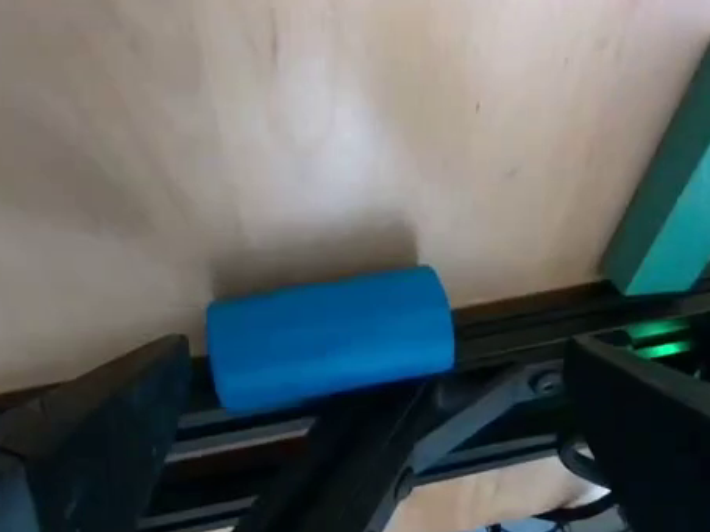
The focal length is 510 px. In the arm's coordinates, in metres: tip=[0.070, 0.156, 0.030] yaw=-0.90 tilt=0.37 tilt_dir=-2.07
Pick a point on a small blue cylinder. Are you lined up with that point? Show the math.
Small blue cylinder: pixel (323, 339)
Where the gripper would land: (348, 251)
Offset right in the image ≈ -0.009 m
Offset up in the image ≈ -0.010 m
Image right, in the arm's axes = (cos(yaw), sin(yaw)) = (cos(-0.90), sin(-0.90)) = (0.622, -0.783)
Image up, in the arm's axes = (-sin(yaw), cos(yaw)) = (0.783, 0.622)
Move = offset right * image right + offset up * image up = -0.009 * (0.622, -0.783) + (-0.010) * (0.783, 0.622) = (-0.013, 0.001) m
New position = tip + move = (0.070, 0.156) + (-0.013, 0.001) = (0.057, 0.157) m
Distance to move = sqrt((-0.013)^2 + 0.001^2) = 0.013 m
Lined up (within 0.02 m)? 0.013 < 0.02, so yes
